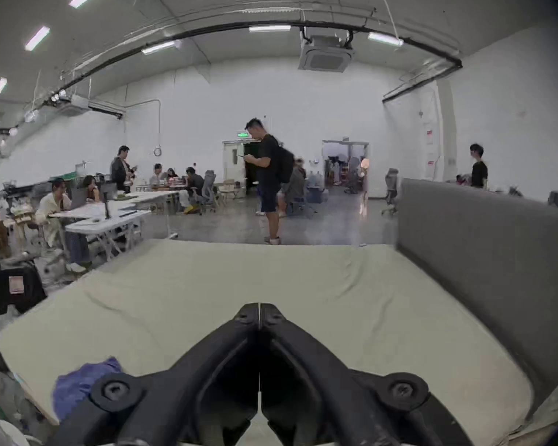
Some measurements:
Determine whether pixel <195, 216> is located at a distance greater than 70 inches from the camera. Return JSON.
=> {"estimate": true}
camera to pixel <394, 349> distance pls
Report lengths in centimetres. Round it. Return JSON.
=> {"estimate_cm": 53}
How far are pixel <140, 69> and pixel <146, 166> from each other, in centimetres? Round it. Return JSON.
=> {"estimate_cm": 397}
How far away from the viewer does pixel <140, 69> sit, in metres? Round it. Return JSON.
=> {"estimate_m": 5.15}
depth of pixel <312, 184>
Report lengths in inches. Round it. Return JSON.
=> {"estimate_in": 258}
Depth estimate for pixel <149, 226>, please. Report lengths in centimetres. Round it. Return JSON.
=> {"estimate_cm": 369}
